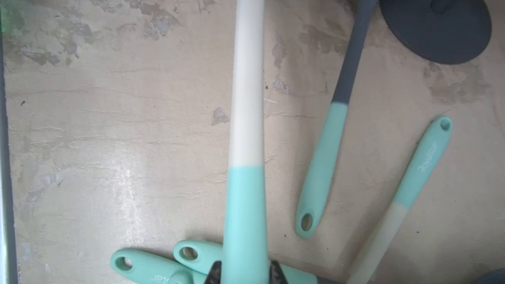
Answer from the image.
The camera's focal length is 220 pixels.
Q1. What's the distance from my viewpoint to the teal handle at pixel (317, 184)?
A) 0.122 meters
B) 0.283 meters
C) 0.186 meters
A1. C

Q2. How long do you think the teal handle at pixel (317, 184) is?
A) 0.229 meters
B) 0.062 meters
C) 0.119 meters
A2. C

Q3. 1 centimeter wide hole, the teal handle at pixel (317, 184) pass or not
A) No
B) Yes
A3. A

